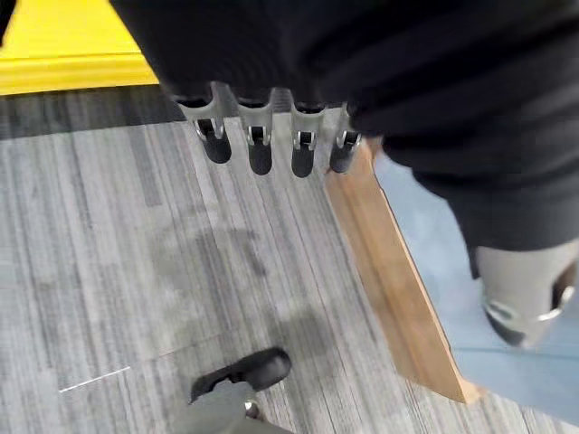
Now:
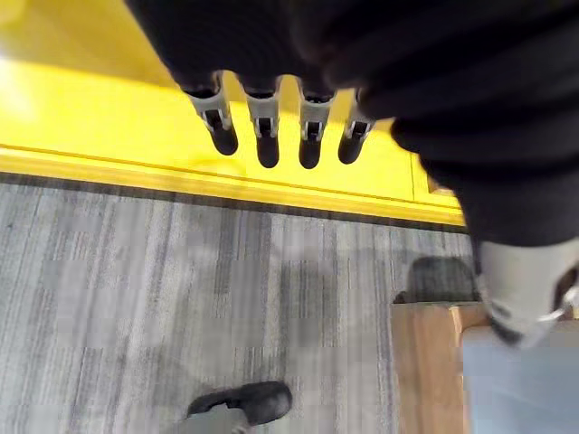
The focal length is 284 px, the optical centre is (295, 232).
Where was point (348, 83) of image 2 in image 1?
on the gripper
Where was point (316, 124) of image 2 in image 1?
on the gripper
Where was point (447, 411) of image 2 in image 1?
[385, 229]
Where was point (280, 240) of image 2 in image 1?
hidden
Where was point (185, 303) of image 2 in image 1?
[125, 215]
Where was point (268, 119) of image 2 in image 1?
on the gripper
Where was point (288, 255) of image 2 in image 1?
hidden
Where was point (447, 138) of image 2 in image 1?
on the gripper
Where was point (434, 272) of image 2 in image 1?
hidden
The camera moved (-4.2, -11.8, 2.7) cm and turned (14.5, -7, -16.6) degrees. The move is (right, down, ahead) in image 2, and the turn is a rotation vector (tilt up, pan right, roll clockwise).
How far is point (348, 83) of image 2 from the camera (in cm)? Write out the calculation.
In image 1: it moves with the camera, so can't triangulate
Depth ≈ 6.4 cm
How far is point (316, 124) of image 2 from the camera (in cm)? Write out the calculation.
In image 1: it moves with the camera, so can't triangulate
Depth ≈ 14.9 cm
